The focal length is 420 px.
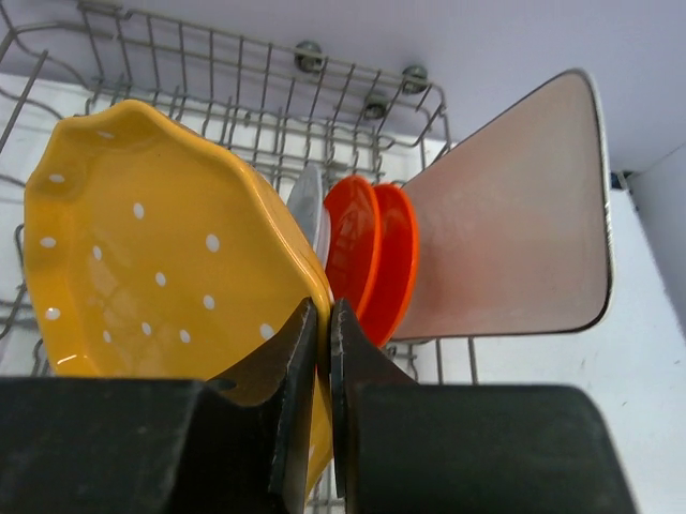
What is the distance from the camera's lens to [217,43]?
16.61 inches

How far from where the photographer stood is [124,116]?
16.7cm

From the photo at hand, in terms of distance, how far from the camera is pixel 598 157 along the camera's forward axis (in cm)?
21.8

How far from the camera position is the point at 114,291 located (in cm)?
21.4

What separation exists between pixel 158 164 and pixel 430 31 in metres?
0.36

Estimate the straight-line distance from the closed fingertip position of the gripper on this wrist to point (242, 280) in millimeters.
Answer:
39

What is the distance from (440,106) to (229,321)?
0.37m

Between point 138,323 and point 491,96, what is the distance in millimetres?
469

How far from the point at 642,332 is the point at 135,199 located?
1.884 feet

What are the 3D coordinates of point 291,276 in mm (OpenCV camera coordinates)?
(-19, 5, 152)

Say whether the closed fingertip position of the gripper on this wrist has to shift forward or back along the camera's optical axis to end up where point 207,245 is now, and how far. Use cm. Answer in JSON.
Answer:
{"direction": "forward", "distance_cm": 2.4}

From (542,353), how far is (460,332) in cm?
21.5

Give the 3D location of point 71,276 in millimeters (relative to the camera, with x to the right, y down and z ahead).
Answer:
(-151, 8, 230)

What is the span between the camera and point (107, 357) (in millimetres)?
233

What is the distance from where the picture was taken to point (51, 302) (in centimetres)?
23.1

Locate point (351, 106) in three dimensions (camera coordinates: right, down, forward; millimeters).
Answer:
(9, -186, 496)

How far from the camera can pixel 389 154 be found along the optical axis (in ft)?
1.70

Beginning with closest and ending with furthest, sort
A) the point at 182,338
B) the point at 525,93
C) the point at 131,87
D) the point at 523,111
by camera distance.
the point at 182,338 → the point at 523,111 → the point at 131,87 → the point at 525,93

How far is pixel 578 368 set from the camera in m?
0.46

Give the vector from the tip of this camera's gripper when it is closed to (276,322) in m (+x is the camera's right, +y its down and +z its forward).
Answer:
(-0.020, 0.006, 0.013)

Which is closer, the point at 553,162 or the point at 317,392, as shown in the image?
the point at 317,392

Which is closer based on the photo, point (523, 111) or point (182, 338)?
point (182, 338)

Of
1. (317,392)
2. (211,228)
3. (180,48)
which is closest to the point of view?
(317,392)

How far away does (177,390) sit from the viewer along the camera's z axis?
0.117 feet

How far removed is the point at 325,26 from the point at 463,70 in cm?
16.3

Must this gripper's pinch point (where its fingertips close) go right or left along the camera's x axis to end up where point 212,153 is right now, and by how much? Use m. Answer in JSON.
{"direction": "left", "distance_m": 0.042}
